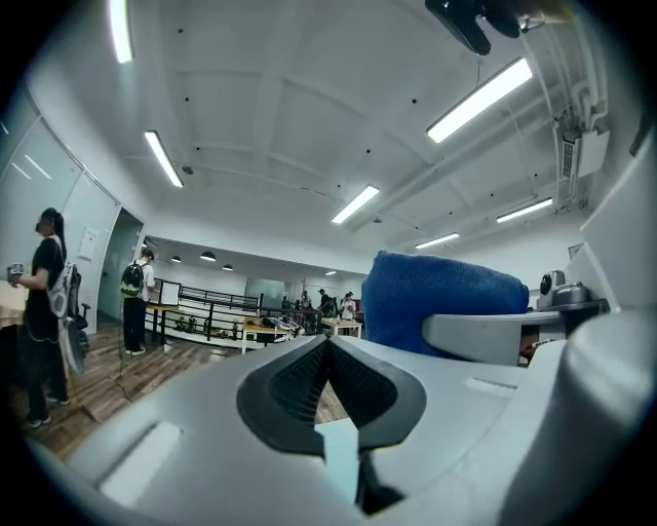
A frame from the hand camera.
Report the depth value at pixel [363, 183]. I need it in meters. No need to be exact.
The distance from the camera to pixel [363, 183] is 2.9 meters.
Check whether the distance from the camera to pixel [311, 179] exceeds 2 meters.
yes
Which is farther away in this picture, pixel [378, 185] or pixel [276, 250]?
Ranking pixel [378, 185] and pixel [276, 250] by depth, the farther comes out as pixel [276, 250].
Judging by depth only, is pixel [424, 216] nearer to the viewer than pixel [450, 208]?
no
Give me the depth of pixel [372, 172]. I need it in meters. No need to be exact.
From the look of it, pixel [372, 172] is 2.6 meters from the camera.
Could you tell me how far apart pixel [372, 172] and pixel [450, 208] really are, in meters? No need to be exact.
Between pixel [372, 172] and pixel [450, 208], the distance is 2.1 meters.
